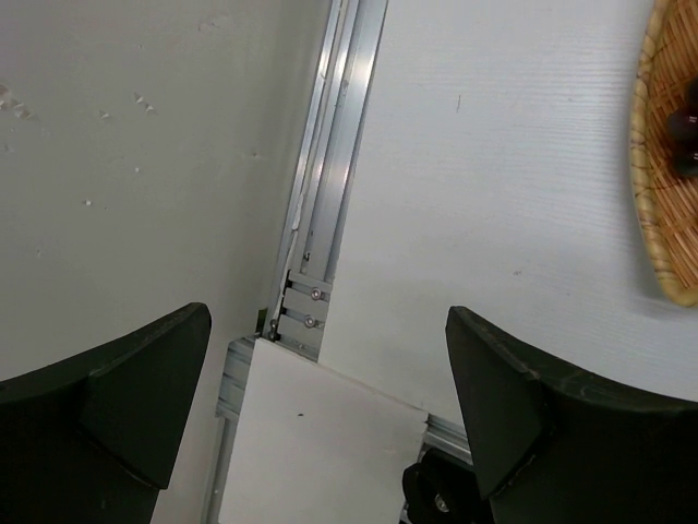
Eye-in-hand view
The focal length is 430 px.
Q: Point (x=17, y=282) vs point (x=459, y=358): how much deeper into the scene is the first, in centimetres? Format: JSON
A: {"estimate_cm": 12.1}
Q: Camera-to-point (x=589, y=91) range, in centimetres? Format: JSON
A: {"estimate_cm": 29.5}
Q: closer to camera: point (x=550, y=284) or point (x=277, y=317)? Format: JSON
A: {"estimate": "point (x=550, y=284)"}
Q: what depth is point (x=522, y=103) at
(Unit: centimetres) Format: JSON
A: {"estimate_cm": 31.6}
